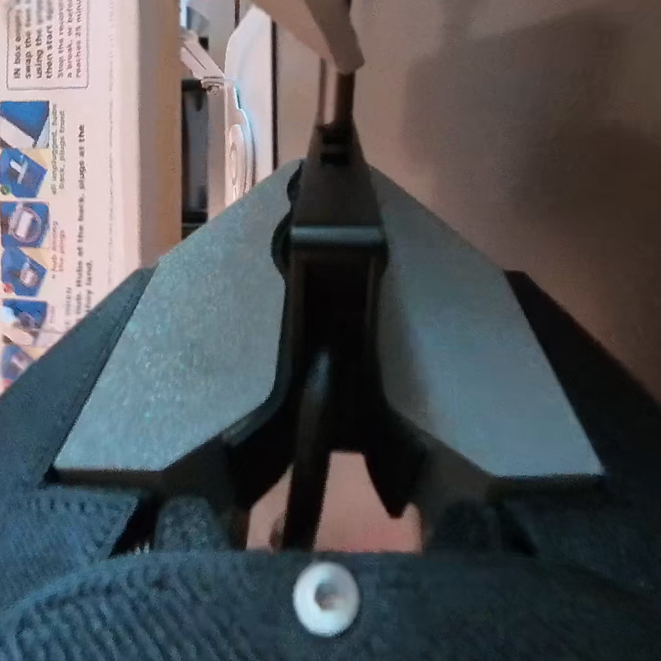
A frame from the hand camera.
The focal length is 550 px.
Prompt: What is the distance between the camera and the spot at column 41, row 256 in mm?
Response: Somewhere near 312 mm.

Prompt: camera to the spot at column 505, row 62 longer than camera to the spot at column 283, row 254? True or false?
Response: true

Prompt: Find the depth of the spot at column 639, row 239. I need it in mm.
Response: Around 109 mm.

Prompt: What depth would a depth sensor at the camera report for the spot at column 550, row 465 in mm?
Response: It's 70 mm away.

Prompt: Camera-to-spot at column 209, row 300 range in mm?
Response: The spot at column 209, row 300 sits about 89 mm away.

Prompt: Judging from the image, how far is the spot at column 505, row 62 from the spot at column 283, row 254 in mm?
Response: Roughly 87 mm in a straight line.

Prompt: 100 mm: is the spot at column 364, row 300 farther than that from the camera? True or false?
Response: false

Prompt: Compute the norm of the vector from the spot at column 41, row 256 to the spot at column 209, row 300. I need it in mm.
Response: 269 mm or so.

